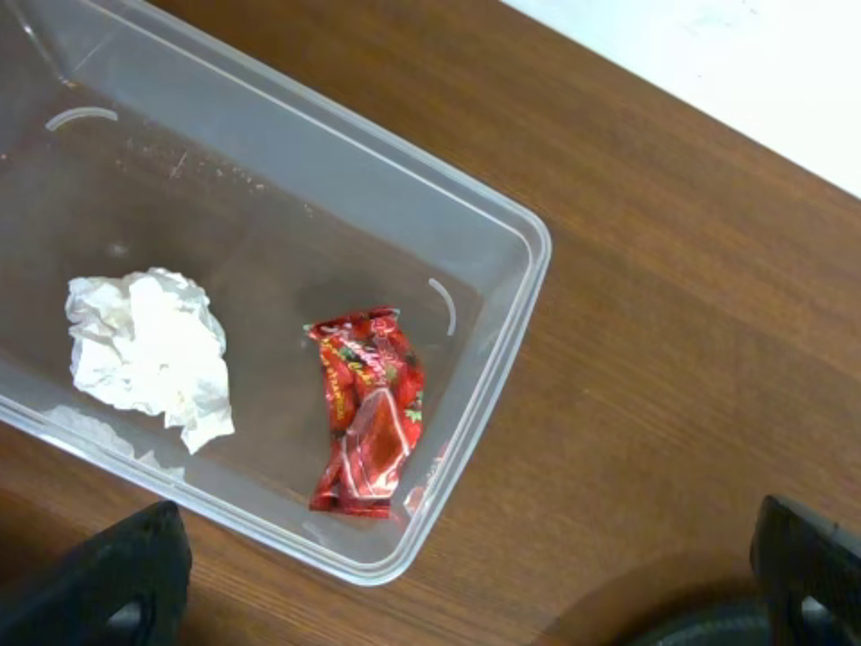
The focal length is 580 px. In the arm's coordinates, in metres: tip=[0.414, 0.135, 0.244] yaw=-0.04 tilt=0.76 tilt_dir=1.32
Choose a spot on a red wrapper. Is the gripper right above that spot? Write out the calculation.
Red wrapper: pixel (372, 370)
Where the gripper would land: (390, 503)
Offset right in the image ≈ -0.013 m
Offset up in the image ≈ 0.070 m
Image right, in the arm's axes = (cos(yaw), sin(yaw)) = (cos(-0.04), sin(-0.04)) = (0.999, -0.040)
Image up, in the arm's axes = (-sin(yaw), cos(yaw)) = (0.040, 0.999)
Move = offset right * image right + offset up * image up = -0.013 * (0.999, -0.040) + 0.070 * (0.040, 0.999) = (-0.010, 0.070) m
New position = tip + move = (0.414, 0.135) + (-0.010, 0.070) = (0.404, 0.205) m
Length of the move = sqrt((-0.010)^2 + 0.070^2) = 0.071 m
Lined up (within 0.02 m)? 0.071 >= 0.02, so no
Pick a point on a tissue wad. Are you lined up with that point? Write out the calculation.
Tissue wad: pixel (147, 366)
Where the gripper would land: (390, 503)
Offset right in the image ≈ -0.126 m
Offset up in the image ≈ 0.065 m
Image right, in the arm's axes = (cos(yaw), sin(yaw)) = (cos(-0.04), sin(-0.04)) = (0.999, -0.040)
Image up, in the arm's axes = (-sin(yaw), cos(yaw)) = (0.040, 0.999)
Move = offset right * image right + offset up * image up = -0.126 * (0.999, -0.040) + 0.065 * (0.040, 0.999) = (-0.123, 0.070) m
New position = tip + move = (0.414, 0.135) + (-0.123, 0.070) = (0.291, 0.205) m
Length of the move = sqrt((-0.123)^2 + 0.070^2) = 0.142 m
Lined up (within 0.02 m)? 0.142 >= 0.02, so no
